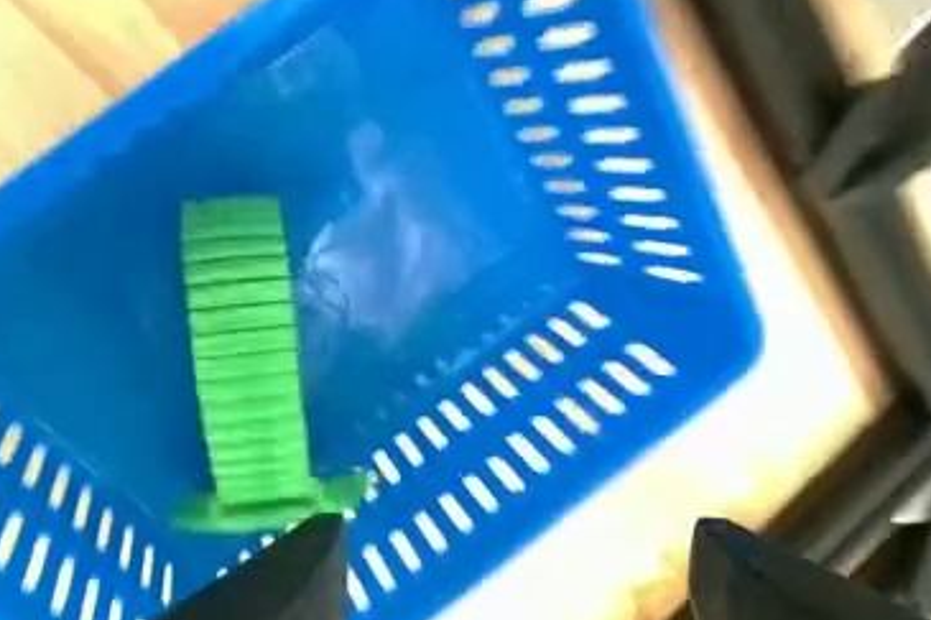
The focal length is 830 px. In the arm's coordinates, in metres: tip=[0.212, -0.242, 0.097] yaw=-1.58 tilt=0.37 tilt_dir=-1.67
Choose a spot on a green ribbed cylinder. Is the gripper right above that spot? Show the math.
Green ribbed cylinder: at (238, 355)
Going straight down, the gripper lands at: (329, 334)
Offset right in the picture ~ -0.026 m
Offset up in the picture ~ 0.010 m, after correcting for the viewing angle (in raw pixels, the point is below the landing spot)
Picture right, in the arm's axes = (cos(yaw), sin(yaw)) = (cos(-1.58), sin(-1.58)) = (-0.009, -1.000)
Picture up, in the arm's axes = (-sin(yaw), cos(yaw)) = (1.000, -0.009)
Move = offset right * picture right + offset up * picture up = -0.026 * (-0.009, -1.000) + 0.010 * (1.000, -0.009) = (0.010, 0.026) m
New position = tip + move = (0.212, -0.242) + (0.010, 0.026) = (0.222, -0.216) m
Length of the move = sqrt(0.010**2 + 0.026**2) = 0.028 m
Lined up (within 0.02 m)? 0.028 >= 0.02, so no
